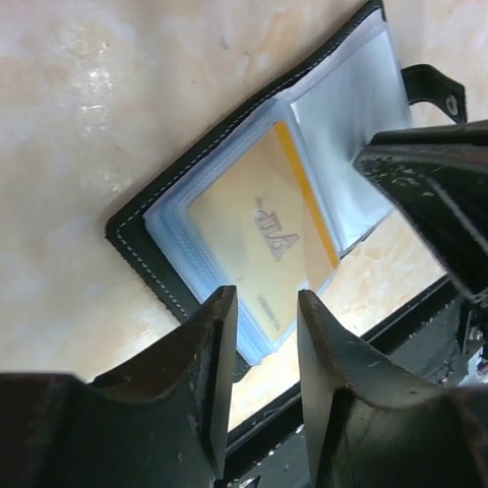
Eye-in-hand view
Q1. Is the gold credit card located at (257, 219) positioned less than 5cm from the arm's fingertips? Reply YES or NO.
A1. YES

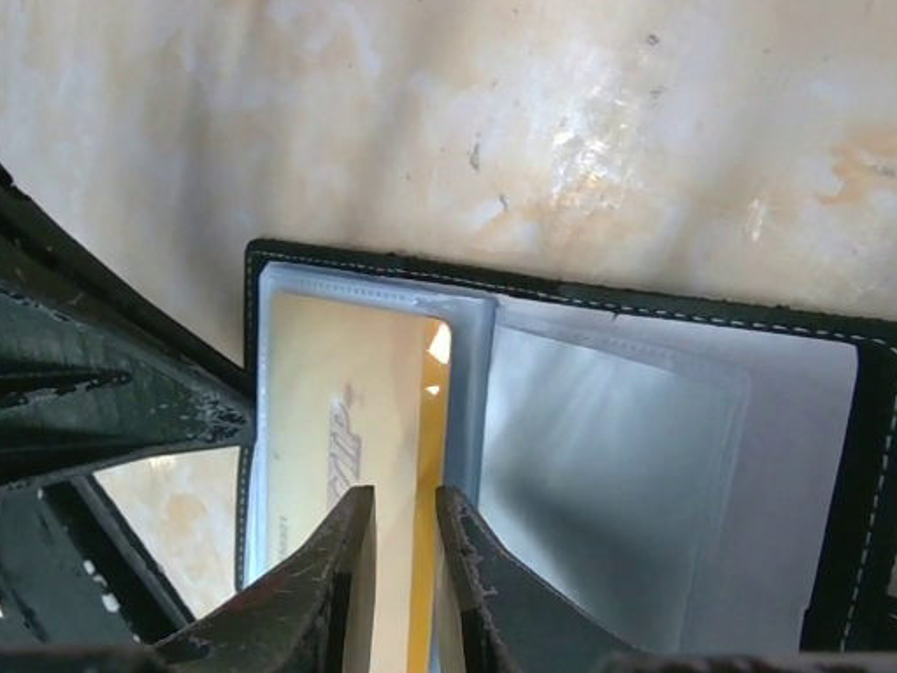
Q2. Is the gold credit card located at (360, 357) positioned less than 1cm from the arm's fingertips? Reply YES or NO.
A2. NO

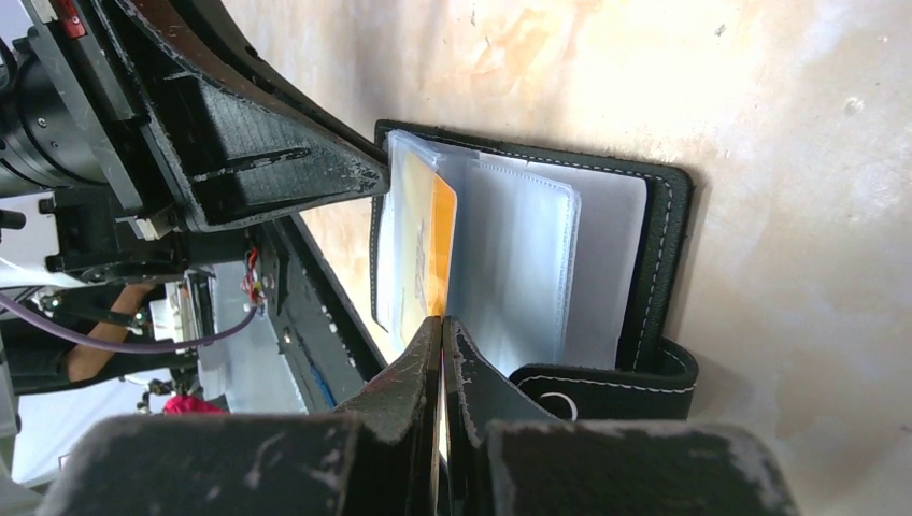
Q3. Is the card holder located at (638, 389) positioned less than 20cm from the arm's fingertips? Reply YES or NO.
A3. YES

